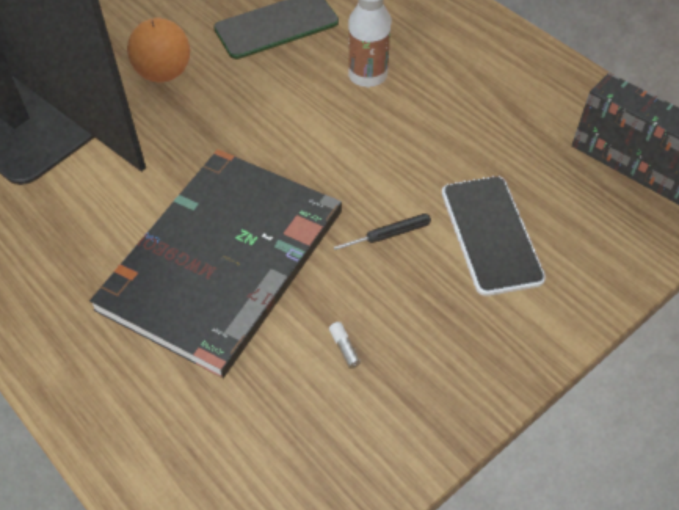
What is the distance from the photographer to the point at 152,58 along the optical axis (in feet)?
3.434

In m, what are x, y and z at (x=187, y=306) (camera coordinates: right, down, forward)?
(-0.161, 0.055, 0.870)

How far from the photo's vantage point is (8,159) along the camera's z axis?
1.008 m

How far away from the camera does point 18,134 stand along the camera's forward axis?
1.033 metres

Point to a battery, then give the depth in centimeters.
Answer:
[345, 346], 84.8 centimeters

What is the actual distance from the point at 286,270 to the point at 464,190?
0.235 metres

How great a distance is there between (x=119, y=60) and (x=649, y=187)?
27.24 inches

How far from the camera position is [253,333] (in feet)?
2.841

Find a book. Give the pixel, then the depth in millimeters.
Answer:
(217, 261), 905 millimeters

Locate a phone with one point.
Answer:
(275, 24)

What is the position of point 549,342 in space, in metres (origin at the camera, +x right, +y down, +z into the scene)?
(0.216, 0.091, 0.867)

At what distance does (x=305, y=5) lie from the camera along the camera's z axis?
1.177 meters

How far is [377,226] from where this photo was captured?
95.7cm

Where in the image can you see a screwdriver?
(394, 229)

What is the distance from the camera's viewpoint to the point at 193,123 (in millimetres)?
1056

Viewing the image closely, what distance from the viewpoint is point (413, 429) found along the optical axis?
809 mm
